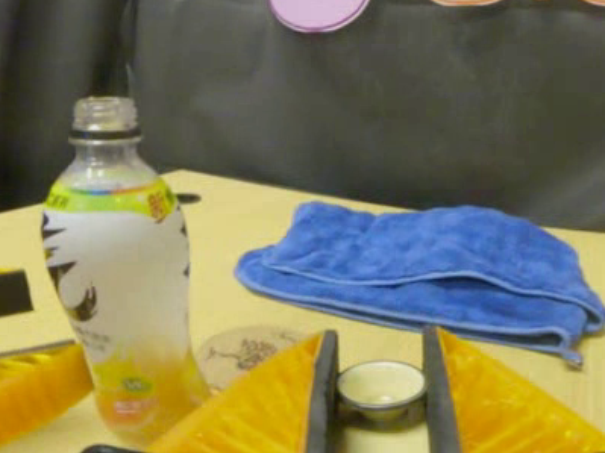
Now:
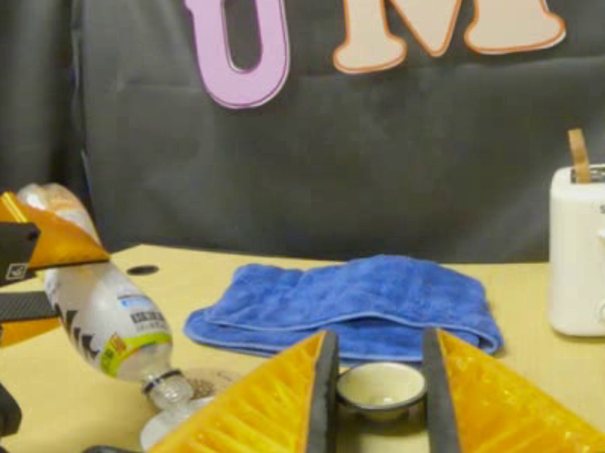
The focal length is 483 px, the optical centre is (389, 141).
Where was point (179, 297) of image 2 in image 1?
[227, 234]
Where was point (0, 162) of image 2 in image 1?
[38, 72]
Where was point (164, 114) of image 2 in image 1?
[223, 32]
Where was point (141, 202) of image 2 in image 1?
[185, 123]
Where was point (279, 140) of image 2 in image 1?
[349, 70]
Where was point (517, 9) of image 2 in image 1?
out of view
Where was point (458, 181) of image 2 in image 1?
[544, 136]
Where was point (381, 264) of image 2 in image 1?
[470, 216]
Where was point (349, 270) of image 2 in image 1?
[433, 219]
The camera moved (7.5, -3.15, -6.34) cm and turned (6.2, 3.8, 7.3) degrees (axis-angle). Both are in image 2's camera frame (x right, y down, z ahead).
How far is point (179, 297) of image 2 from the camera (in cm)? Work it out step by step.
Same point in image 1: (227, 234)
Lens distortion: too large to triangulate
Depth: about 60.7 cm
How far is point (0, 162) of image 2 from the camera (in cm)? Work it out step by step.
Same point in image 1: (38, 72)
Lens distortion: too large to triangulate
Depth: about 87.0 cm
